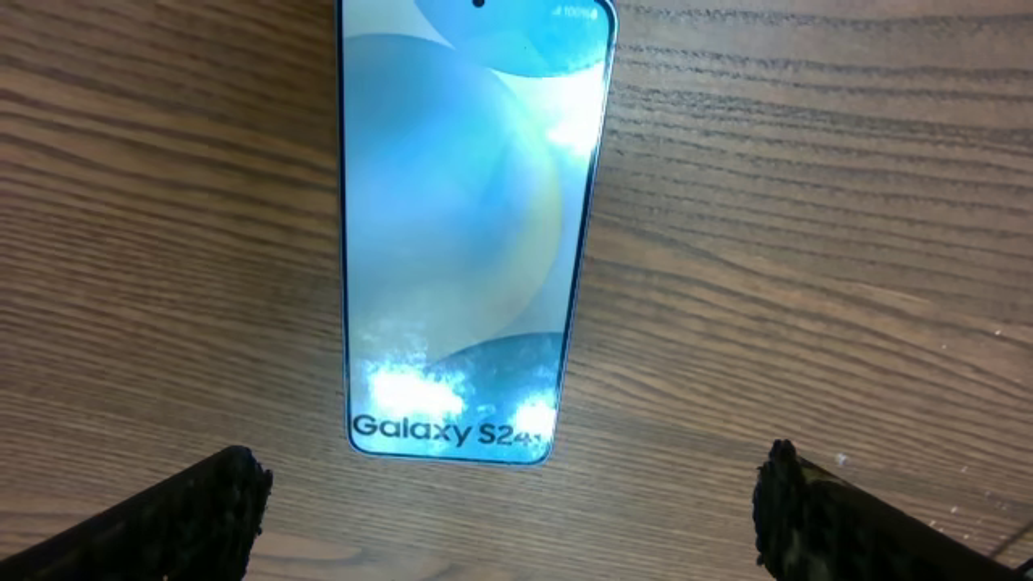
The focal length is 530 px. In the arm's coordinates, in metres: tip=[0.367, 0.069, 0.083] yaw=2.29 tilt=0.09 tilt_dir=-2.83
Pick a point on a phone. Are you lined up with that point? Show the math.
Phone: at (475, 75)
Where the gripper would land: (506, 304)
Gap right in the picture ≈ -0.009 m
Gap up in the picture ≈ 0.069 m
Picture right, in the arm's axes = (cos(yaw), sin(yaw)) = (cos(2.29), sin(2.29)) = (-0.659, 0.752)
Picture up, in the arm's axes = (-sin(yaw), cos(yaw)) = (-0.752, -0.659)
Move = gap right × picture right + gap up × picture up = -0.009 × (-0.659, 0.752) + 0.069 × (-0.752, -0.659) = (-0.046, -0.052) m
Target = tip + move = (0.367, 0.069) + (-0.046, -0.052) = (0.321, 0.017) m
Distance to move = √((-0.046)² + (-0.052)²) = 0.069 m
Lined up (within 0.02 m)? 0.069 ≥ 0.02, so no
